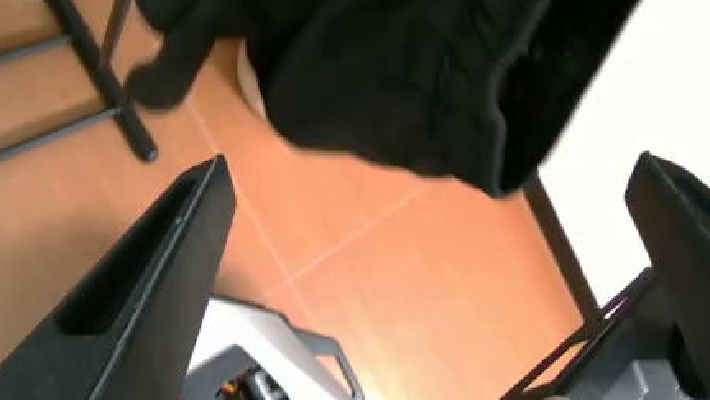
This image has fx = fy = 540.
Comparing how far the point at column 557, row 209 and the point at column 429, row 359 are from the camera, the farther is the point at column 557, row 209.
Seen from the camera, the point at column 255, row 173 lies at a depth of 1.2 metres.
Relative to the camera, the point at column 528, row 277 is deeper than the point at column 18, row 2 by 0.5 metres.
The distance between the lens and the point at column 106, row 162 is 1.1 metres.
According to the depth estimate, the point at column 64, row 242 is 1.0 metres from the camera.
